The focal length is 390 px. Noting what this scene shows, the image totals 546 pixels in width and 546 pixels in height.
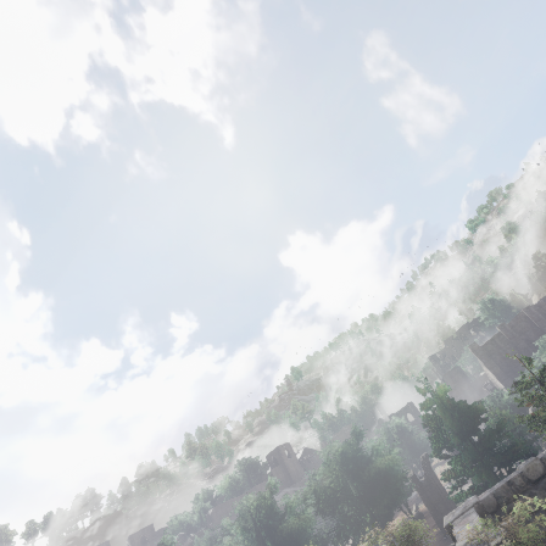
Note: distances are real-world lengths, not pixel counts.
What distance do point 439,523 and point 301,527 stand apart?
17.2 m

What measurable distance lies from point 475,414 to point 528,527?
21084 mm

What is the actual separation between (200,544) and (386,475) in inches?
1049

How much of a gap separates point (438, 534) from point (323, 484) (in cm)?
1629

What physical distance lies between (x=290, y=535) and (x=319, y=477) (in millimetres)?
6169

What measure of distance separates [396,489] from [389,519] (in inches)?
104

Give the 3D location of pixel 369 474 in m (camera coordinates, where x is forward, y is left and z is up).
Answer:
(42.23, -9.94, -20.02)

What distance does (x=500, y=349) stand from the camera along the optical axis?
56742 mm

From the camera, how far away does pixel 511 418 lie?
36.3m

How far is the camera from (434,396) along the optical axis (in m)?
28.3

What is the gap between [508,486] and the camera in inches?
482

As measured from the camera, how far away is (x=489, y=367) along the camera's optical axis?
56485 millimetres

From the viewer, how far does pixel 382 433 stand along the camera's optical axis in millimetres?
70128

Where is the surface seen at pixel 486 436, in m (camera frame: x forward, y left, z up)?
(26.15, -13.72, -10.22)

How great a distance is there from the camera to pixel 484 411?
26242 millimetres

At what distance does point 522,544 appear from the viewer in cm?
786

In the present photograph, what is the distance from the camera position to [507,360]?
2209 inches

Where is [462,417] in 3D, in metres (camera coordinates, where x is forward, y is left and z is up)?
(27.12, -12.68, -9.36)
